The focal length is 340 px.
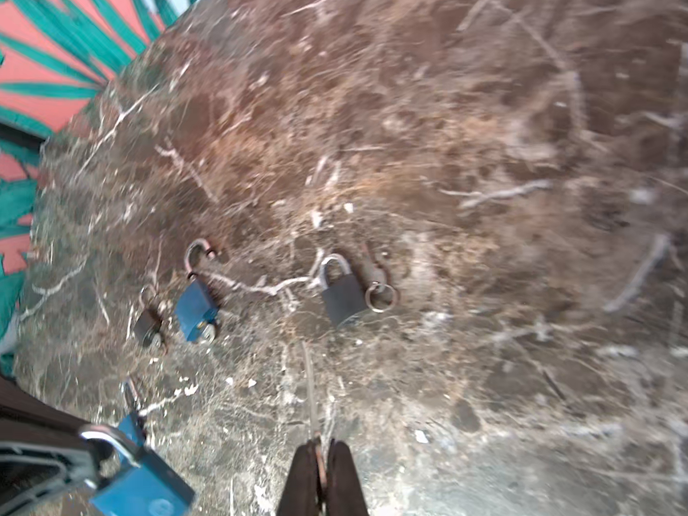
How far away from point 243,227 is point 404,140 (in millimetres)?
169

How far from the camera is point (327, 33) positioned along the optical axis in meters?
0.311

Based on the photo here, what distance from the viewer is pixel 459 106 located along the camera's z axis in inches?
9.36

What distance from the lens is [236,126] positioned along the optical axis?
357mm

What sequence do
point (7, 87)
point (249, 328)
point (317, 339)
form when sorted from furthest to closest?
point (7, 87) > point (249, 328) > point (317, 339)

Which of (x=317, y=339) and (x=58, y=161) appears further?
(x=58, y=161)

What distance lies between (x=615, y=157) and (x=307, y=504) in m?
0.215

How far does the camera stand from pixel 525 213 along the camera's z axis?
0.207 metres

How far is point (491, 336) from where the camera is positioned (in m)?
0.204

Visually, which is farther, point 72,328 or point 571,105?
point 72,328

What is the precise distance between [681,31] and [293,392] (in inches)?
11.92

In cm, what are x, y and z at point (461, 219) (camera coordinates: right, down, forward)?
(7.4, -2.2, 22.4)

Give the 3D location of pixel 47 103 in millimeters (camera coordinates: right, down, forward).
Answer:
(-587, -287, 636)

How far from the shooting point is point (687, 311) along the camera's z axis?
167 millimetres

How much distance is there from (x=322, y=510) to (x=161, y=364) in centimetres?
35.7

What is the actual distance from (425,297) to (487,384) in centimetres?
5.9

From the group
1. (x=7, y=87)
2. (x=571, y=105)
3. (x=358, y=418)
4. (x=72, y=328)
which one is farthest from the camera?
(x=7, y=87)

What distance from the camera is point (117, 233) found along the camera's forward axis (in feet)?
1.502

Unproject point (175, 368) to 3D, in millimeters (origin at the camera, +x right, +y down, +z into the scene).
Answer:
(-179, 110, 346)

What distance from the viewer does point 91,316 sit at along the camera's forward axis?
1.510 feet

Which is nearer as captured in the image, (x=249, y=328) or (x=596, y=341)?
(x=596, y=341)

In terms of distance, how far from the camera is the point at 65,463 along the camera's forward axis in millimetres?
144

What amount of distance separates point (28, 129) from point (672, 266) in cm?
102.4
